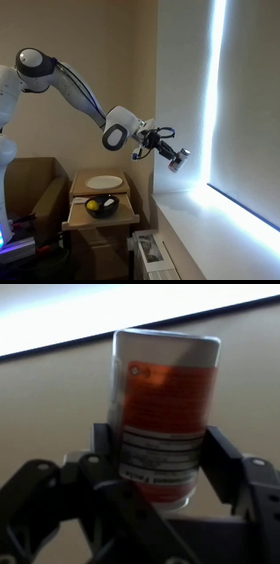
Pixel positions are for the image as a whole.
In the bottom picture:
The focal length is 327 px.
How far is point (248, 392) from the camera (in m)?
0.490
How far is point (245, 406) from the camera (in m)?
0.487
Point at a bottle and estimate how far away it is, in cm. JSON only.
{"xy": [166, 400], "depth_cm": 13.2}
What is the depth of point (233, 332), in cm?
51.6
